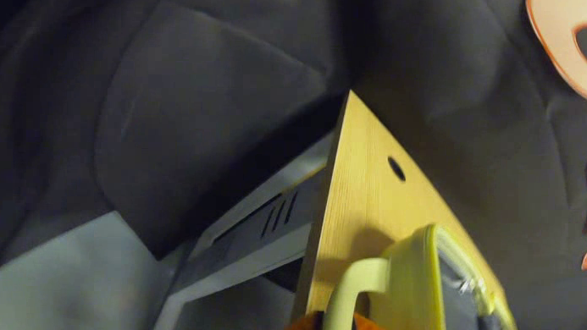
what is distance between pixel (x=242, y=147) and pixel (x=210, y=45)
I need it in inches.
About 9.0 inches, straight-line.
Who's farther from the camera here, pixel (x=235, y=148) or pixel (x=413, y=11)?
I'd go with pixel (x=235, y=148).
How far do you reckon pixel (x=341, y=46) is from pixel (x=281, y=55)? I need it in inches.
approx 3.8 inches
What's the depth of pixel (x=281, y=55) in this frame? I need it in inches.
I'd estimate 15.8 inches.
